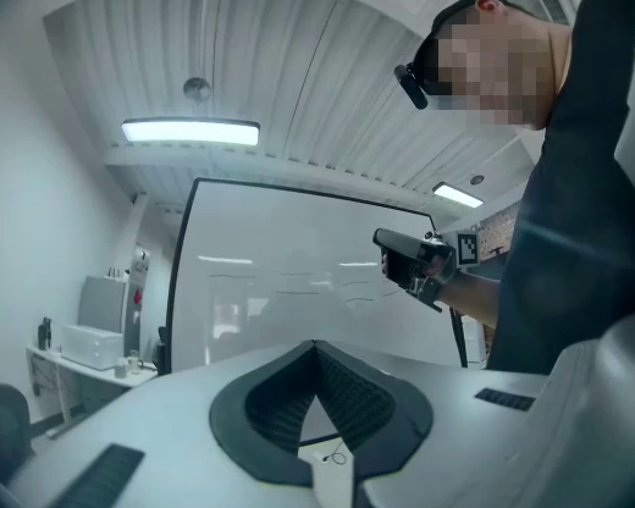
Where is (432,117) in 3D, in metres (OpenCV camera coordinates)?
(1.214, -1.410, 1.445)

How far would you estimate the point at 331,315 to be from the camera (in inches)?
23.62

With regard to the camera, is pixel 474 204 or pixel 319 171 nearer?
pixel 319 171

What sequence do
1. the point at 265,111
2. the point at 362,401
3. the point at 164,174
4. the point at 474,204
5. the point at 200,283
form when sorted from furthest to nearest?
the point at 474,204
the point at 164,174
the point at 265,111
the point at 200,283
the point at 362,401

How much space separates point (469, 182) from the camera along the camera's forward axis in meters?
2.391

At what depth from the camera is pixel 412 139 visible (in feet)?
5.726

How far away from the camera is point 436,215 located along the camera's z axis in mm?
3314

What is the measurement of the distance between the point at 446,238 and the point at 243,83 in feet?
5.899

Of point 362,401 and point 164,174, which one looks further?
point 164,174

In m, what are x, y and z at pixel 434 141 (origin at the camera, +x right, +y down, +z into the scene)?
(1.386, -1.321, 1.732)

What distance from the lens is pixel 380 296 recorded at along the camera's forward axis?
2.246 ft

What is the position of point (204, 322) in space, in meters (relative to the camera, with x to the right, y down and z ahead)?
(-0.323, 0.202, 0.470)

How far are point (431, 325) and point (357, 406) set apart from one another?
0.843m

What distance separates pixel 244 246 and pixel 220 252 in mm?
81

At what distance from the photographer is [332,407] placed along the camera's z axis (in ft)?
0.280

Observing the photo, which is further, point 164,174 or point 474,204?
point 474,204

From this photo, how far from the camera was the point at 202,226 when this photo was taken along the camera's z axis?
55.2 centimetres

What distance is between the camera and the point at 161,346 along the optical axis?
1.319 ft

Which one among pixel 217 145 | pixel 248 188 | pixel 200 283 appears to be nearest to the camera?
pixel 200 283

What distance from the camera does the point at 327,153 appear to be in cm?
194.5

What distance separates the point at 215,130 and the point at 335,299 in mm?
1443

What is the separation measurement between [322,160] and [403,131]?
98.4 cm

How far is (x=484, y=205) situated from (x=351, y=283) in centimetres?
400.4
